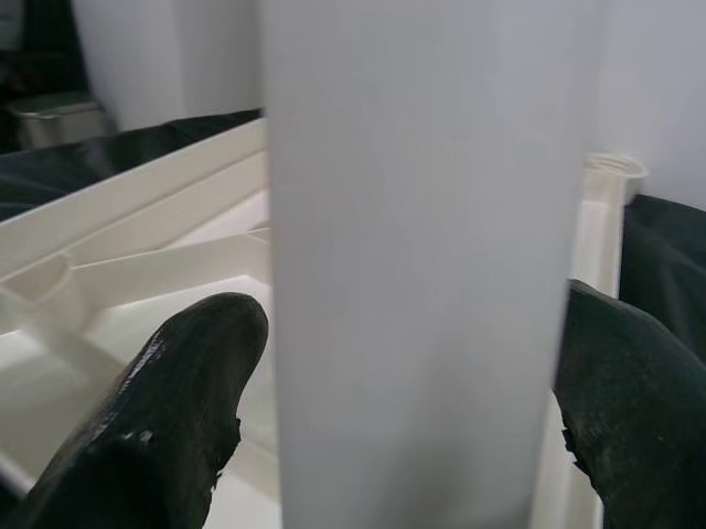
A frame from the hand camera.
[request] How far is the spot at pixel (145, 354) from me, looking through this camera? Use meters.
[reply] 0.070
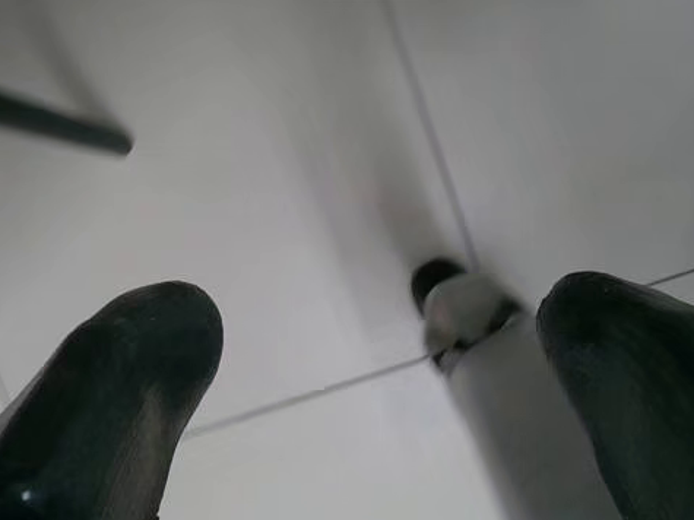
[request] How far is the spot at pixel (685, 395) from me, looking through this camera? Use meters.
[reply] 0.066
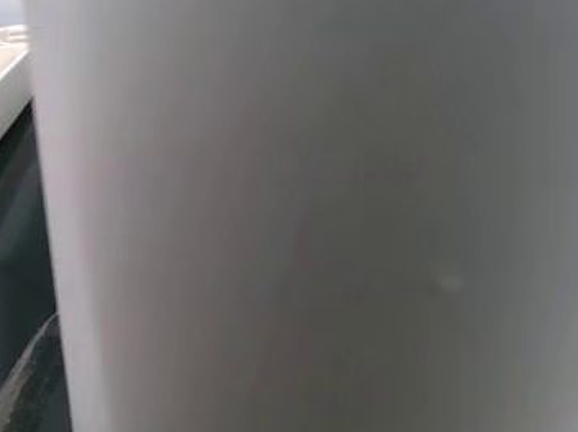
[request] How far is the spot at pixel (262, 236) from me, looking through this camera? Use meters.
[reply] 0.050
